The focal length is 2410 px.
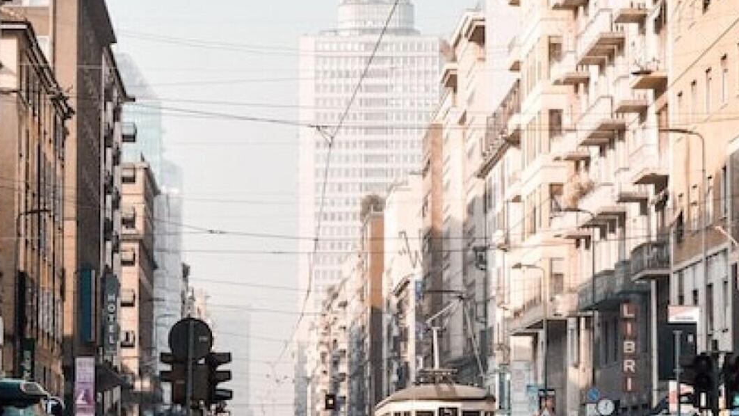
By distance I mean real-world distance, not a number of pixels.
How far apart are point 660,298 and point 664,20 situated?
919cm

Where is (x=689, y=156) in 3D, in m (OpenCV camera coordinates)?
(9.90, -1.61, 74.01)

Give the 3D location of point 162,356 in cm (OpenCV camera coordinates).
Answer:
(-265, 191, 3100)

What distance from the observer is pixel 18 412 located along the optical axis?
36.3 meters

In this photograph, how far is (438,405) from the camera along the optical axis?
50.4 m

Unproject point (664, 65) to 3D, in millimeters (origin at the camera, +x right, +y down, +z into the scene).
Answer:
(9619, -4636, 78088)

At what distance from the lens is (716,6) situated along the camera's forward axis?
7082cm

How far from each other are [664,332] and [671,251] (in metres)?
3.38

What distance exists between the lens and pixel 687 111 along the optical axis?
7491 centimetres

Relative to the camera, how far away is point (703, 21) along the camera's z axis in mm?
72699

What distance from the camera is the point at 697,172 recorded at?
238 feet

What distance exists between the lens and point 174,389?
30469 mm

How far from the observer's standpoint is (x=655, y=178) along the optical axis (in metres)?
77.9

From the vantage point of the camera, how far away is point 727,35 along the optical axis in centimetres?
6911
